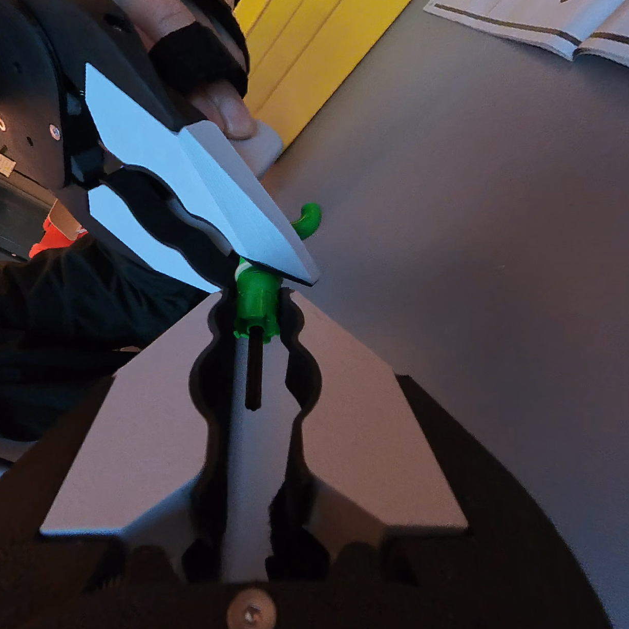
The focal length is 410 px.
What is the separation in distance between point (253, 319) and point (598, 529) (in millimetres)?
118

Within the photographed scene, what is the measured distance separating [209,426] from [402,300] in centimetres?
16.6

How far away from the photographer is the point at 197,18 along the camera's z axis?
0.558ft

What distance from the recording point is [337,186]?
1.114ft

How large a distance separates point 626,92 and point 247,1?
19.54 inches

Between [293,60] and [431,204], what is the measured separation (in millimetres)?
247

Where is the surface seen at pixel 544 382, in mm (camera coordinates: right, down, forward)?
(79, 25, 159)

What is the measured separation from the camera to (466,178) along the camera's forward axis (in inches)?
9.30

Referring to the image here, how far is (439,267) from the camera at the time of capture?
221 millimetres

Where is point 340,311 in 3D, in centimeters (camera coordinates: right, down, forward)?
(1.3, -0.1, 26.4)

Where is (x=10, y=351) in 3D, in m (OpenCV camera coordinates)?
(-0.295, 0.036, 0.359)

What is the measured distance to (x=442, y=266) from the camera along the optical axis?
219 mm

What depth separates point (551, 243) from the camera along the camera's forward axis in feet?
0.60

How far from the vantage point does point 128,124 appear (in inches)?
5.22

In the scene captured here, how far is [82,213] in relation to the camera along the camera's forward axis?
0.18 metres

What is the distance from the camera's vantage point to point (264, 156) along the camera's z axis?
16.1cm

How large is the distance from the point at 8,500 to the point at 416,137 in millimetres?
293
